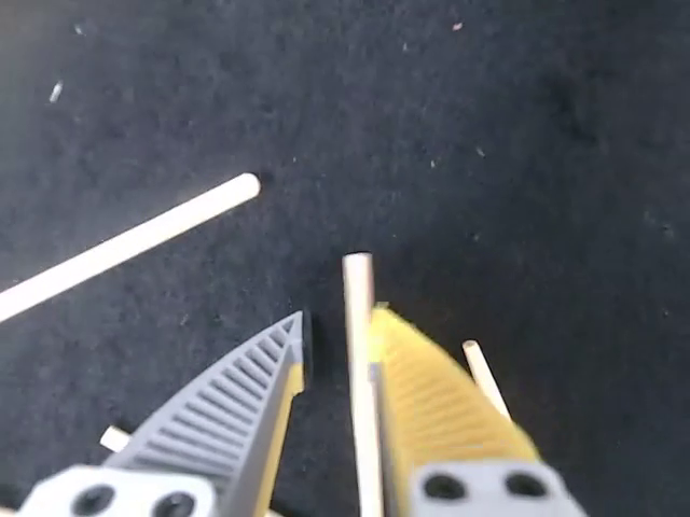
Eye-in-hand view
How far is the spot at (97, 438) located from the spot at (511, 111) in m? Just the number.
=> 0.139
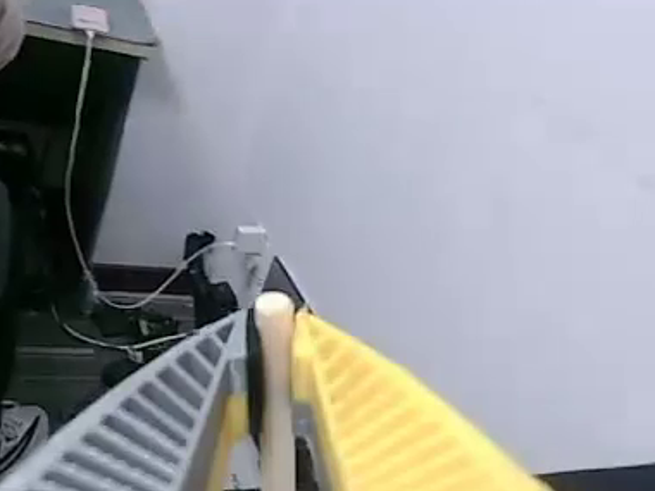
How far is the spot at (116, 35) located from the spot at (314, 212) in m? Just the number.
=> 0.574
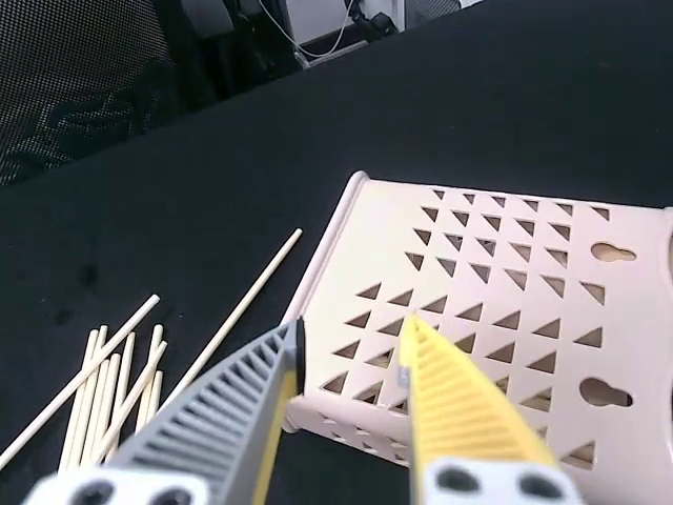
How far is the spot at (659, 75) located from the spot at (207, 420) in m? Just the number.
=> 0.423
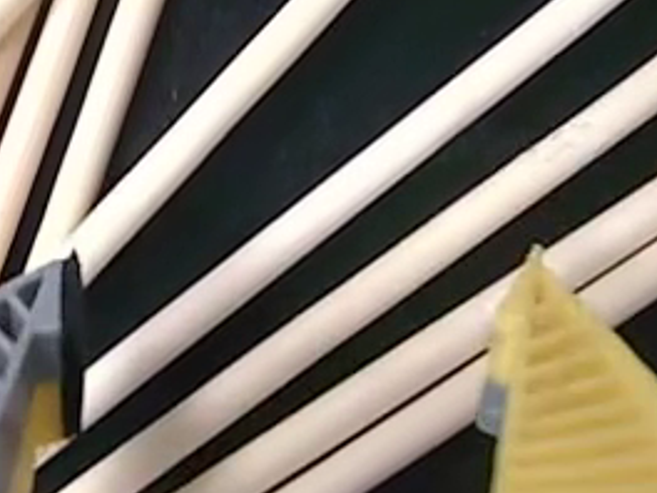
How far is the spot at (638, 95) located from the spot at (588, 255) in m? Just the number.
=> 0.021
